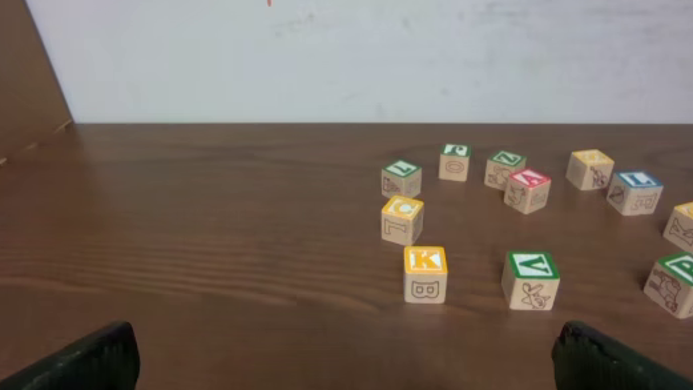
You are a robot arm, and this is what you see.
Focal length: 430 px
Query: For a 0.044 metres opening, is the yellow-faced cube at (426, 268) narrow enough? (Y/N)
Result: Y
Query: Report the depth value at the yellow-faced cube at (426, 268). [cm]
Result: 31.1 centimetres
